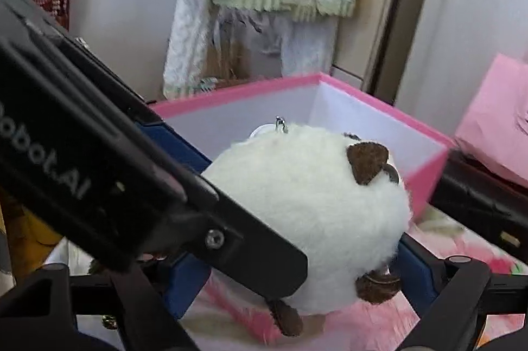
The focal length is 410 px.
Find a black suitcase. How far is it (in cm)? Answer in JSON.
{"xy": [503, 212], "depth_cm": 81.2}
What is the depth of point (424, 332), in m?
0.064
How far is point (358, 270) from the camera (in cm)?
12.3
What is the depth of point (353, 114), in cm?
50.7
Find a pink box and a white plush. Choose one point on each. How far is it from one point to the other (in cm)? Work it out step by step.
Pink box: pixel (220, 119), depth ≈ 42.0 cm
White plush: pixel (295, 180), depth ≈ 12.1 cm
Difference across the image ≈ 9.0 cm
Depth difference = 42.0 - 12.1 = 29.9 cm
Total distance = sqrt(difference across the image^2 + depth difference^2) = sqrt(9.0^2 + 29.9^2) = 31.2 cm
